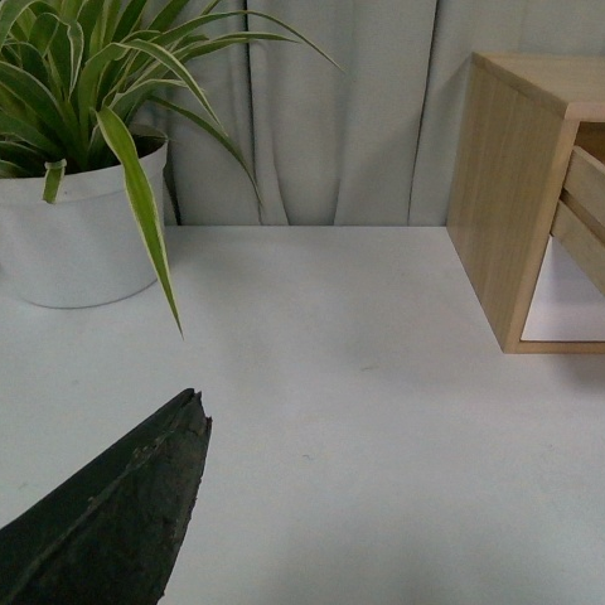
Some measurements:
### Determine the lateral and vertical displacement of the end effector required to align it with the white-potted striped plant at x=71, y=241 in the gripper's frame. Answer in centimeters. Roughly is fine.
25 centimeters to the left, then 10 centimeters down.

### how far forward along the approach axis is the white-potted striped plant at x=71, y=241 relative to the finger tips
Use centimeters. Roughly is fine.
Approx. 32 centimeters.

